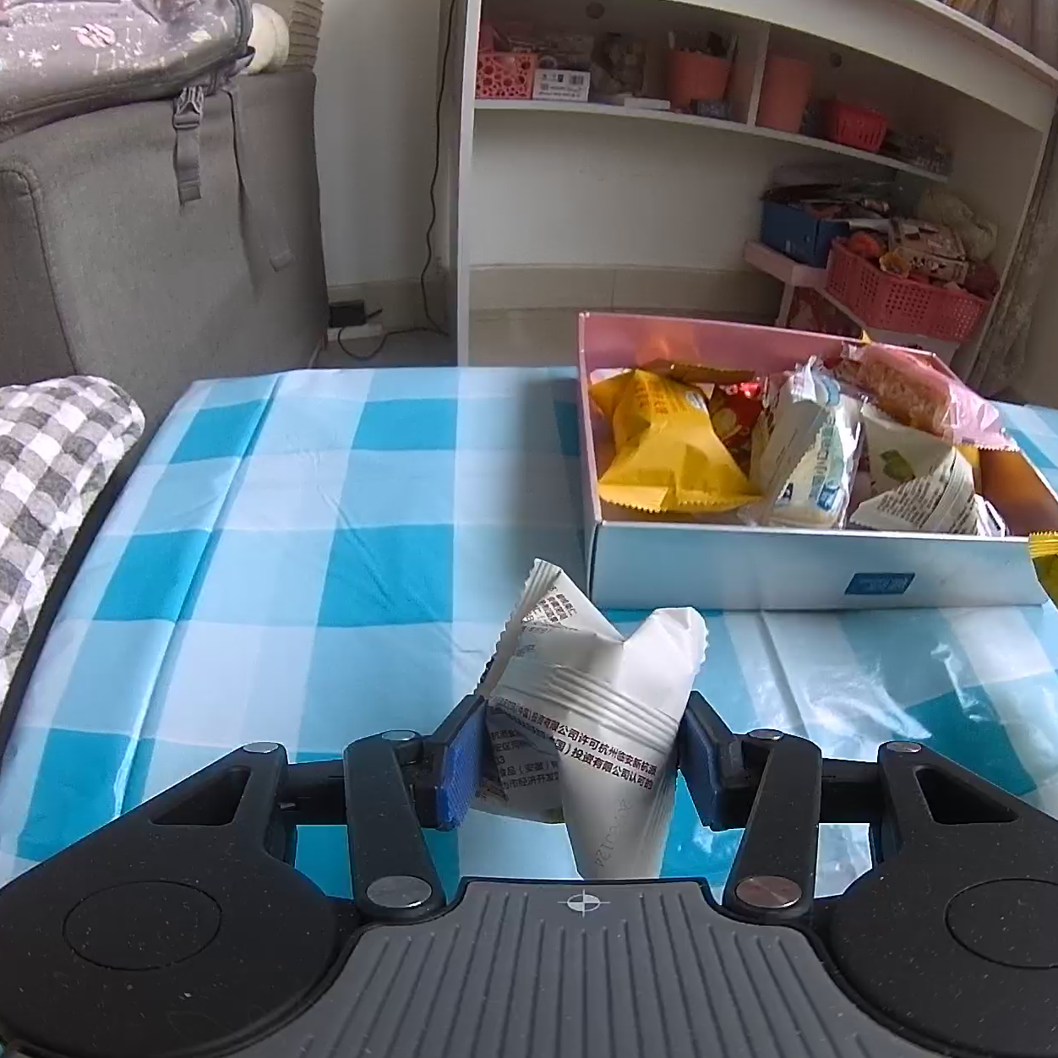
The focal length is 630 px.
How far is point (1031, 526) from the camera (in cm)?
29.0
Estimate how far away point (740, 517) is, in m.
0.277
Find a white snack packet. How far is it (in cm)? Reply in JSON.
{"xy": [586, 705], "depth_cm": 11.9}
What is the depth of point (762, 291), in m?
1.317
